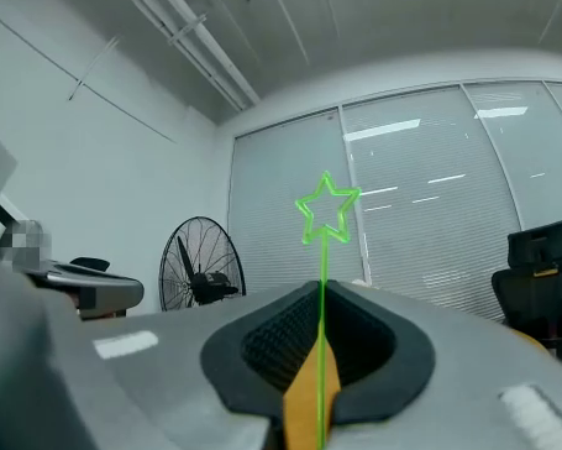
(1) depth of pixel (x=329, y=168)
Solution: 1.33 metres.
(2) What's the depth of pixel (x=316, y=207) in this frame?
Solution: 1.34 metres.
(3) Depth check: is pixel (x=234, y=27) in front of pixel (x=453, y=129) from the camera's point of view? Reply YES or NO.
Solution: NO.
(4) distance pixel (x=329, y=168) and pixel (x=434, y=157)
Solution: 0.79 metres.
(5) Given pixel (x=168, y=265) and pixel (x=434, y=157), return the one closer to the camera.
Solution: Pixel (x=434, y=157).
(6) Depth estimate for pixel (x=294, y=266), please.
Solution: 1.36 metres.
